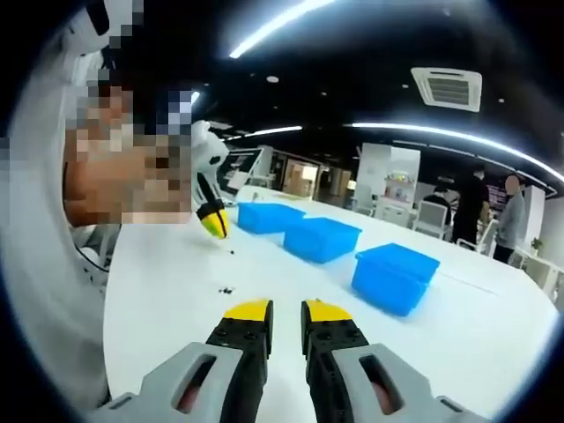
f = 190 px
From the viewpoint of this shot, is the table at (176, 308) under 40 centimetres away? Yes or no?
Yes
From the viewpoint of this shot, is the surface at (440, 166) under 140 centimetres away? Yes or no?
No
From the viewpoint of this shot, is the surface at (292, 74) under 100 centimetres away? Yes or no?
No
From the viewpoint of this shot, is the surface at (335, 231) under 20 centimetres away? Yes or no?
No
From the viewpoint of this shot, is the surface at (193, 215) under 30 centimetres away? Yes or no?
No
